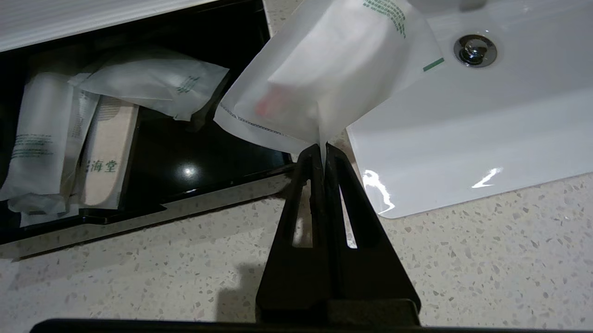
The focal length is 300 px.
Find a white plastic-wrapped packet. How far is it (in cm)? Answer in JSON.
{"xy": [334, 70], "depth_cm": 12.5}
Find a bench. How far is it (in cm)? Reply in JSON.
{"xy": [463, 258], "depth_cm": 19.8}
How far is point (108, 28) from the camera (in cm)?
20.1
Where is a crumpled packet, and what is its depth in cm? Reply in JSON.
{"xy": [152, 81], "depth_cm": 22.2}
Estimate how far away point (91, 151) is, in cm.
22.5
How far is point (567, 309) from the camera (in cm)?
18.4
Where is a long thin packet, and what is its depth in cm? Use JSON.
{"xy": [39, 139], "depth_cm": 19.4}
